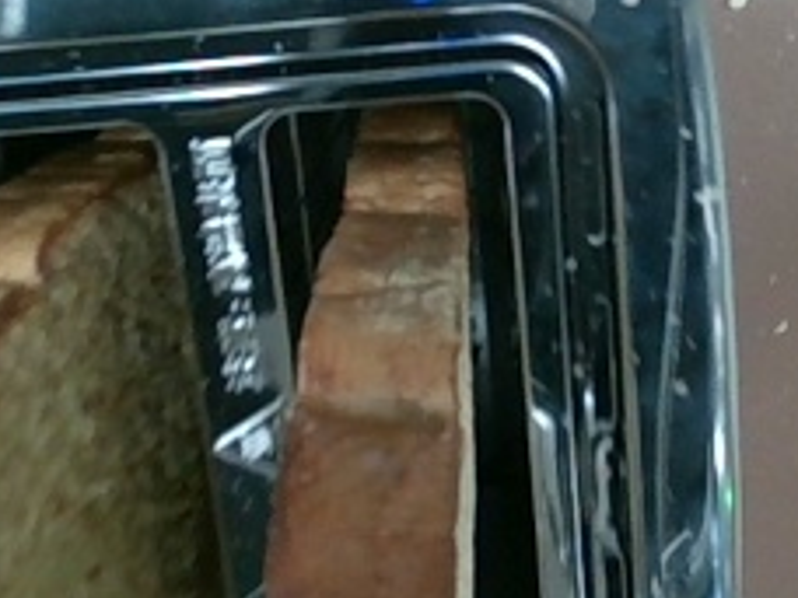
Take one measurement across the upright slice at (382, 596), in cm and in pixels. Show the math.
Real span ≈ 1.9 cm
Edge pixels: (264, 596), (467, 596)
Apparent span = 467 - 264 = 203 px
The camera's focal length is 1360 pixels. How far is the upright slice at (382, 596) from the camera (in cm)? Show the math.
Distance = focal length × real span / apparent span = 1360 × 1.9 / 203 = 12.7 cm
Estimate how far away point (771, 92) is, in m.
0.383
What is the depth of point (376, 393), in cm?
13.6
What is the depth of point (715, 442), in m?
0.217
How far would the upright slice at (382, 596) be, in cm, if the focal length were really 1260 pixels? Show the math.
Distance = focal length × real span / apparent span = 1260 × 1.9 / 203 = 11.8 cm
